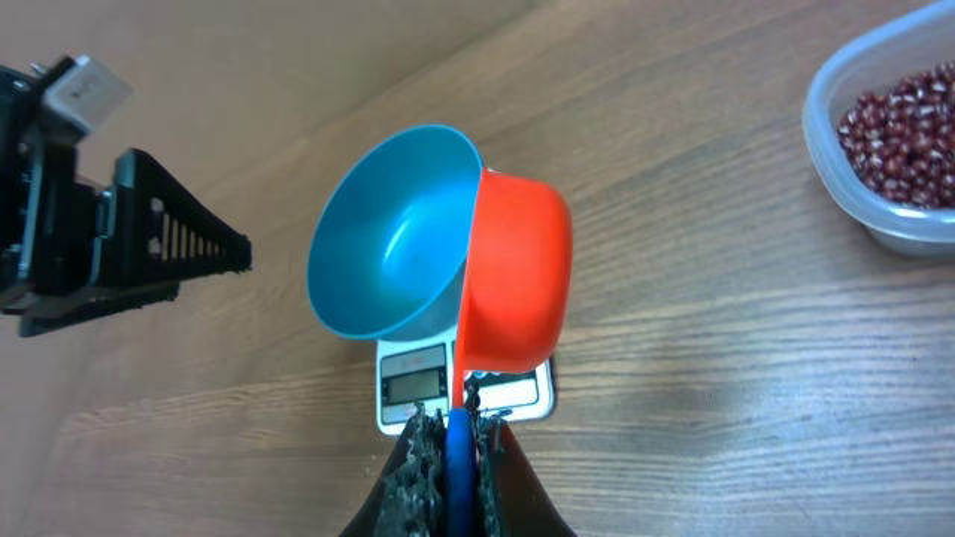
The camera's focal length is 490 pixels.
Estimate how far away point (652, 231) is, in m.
0.34
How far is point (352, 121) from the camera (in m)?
0.64
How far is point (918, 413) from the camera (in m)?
0.23
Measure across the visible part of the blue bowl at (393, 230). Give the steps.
Actual span ≈ 16.4 cm
Opposite edges: (374, 337), (409, 129)
Span in pixels = √((409 − 374)² + (337 − 129)²) = 211 px
